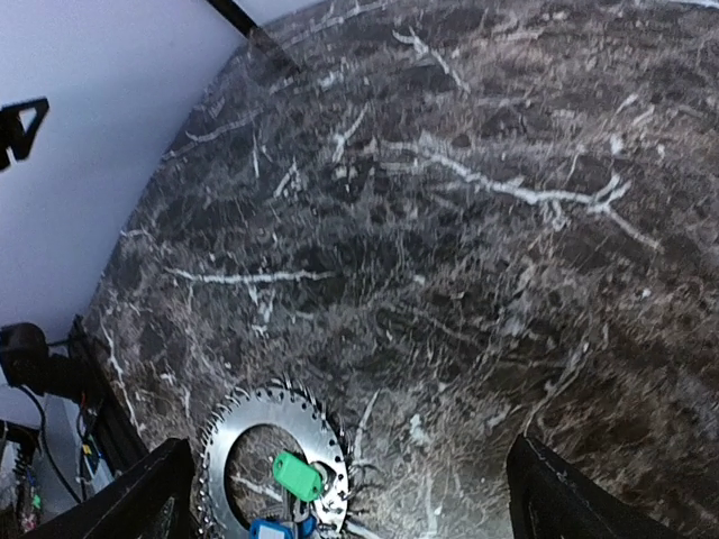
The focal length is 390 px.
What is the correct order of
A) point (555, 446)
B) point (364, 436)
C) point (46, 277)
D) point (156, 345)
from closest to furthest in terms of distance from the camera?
point (555, 446) → point (364, 436) → point (156, 345) → point (46, 277)

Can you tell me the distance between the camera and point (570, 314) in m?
0.181

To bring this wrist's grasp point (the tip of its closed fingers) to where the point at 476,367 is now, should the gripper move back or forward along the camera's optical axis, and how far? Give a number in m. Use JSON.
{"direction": "forward", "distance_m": 0.107}

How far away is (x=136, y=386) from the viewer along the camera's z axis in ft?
1.289

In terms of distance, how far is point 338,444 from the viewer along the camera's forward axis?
224 millimetres

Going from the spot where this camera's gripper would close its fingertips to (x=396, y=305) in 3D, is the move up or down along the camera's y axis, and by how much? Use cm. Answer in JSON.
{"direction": "up", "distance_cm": 2.9}

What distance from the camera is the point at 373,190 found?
299mm

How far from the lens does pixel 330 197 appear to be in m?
0.325

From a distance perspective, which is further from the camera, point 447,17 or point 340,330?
point 447,17

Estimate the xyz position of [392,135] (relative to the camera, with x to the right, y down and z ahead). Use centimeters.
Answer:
(3.7, -11.5, 31.4)

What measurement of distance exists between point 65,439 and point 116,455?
0.733 feet

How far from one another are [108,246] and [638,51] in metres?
0.835

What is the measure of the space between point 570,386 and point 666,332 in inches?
2.32

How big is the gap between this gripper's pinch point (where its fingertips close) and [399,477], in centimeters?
12.7

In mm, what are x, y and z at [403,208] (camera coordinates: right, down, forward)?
(40, -45, 274)

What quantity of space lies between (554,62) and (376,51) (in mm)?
208

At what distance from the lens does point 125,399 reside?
39.9 centimetres

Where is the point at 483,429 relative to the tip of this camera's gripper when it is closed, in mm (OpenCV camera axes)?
(71, 32, 90)

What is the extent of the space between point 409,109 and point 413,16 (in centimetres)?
17.0

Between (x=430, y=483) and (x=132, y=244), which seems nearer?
(x=430, y=483)

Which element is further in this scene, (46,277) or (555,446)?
(46,277)

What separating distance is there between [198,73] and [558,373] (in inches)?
32.99

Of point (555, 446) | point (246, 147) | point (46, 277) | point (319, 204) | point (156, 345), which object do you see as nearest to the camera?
point (555, 446)

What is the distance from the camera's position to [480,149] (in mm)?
256

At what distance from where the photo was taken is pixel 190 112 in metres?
0.669

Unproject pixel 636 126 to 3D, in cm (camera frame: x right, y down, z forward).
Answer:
(18.8, -9.5, 19.1)

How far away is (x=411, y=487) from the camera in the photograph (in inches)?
7.52
